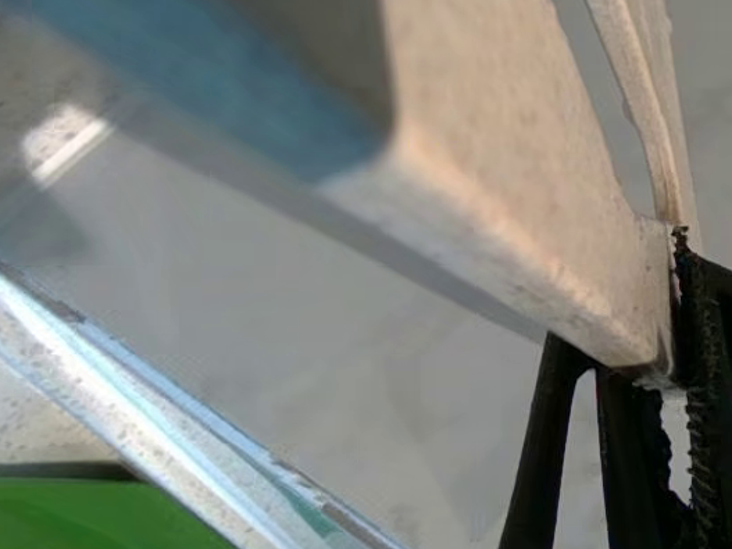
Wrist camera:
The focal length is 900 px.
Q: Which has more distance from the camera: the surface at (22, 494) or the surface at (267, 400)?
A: The surface at (22, 494).
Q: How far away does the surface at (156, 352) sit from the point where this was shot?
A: Approx. 237 mm.
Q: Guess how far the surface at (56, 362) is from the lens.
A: Approx. 317 mm.
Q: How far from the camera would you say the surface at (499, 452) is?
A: Approx. 198 mm.
